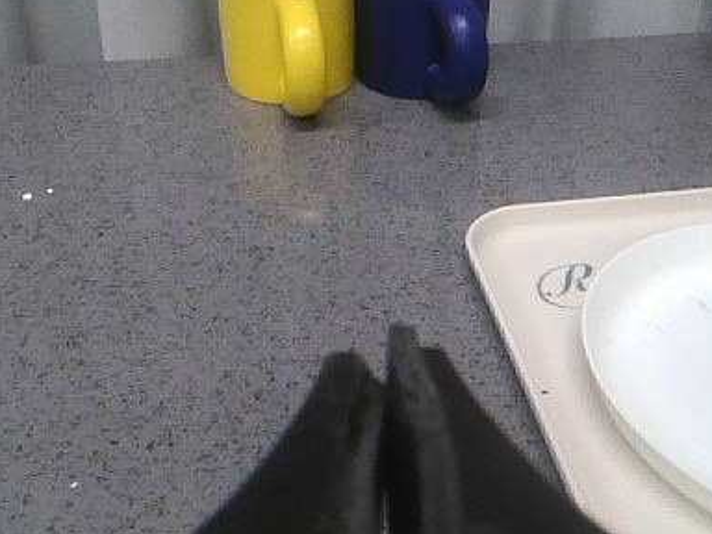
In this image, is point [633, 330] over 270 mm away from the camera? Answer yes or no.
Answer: Yes
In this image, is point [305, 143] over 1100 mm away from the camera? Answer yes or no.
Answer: No
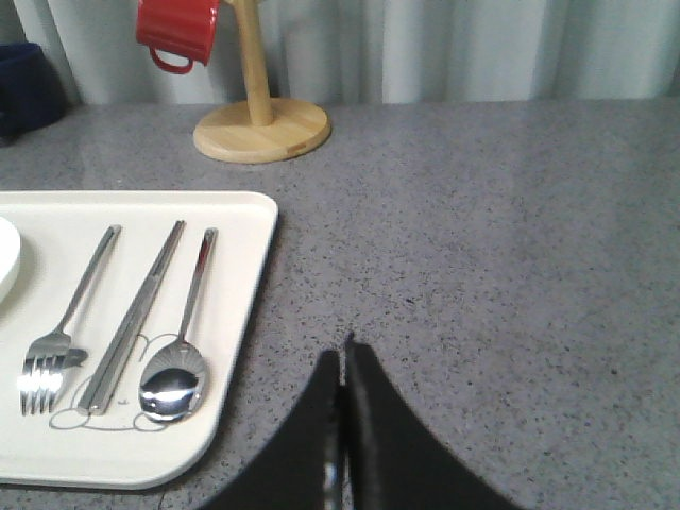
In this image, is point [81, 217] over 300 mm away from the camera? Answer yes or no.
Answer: Yes
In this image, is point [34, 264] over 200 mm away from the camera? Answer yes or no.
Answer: Yes
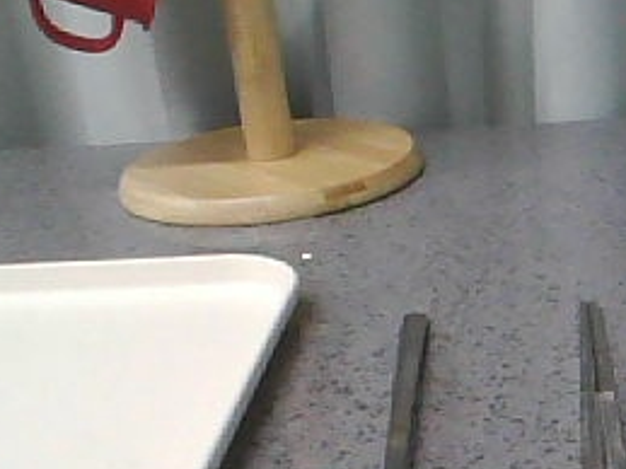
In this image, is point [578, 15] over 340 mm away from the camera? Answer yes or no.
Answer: Yes
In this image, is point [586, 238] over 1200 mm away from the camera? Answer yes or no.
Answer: No
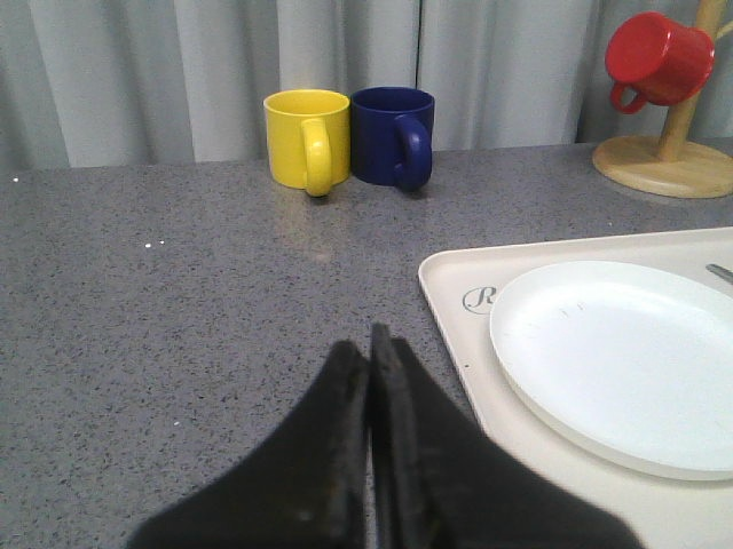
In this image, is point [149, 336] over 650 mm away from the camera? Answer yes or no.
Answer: No
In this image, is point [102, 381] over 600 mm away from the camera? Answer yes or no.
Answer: No
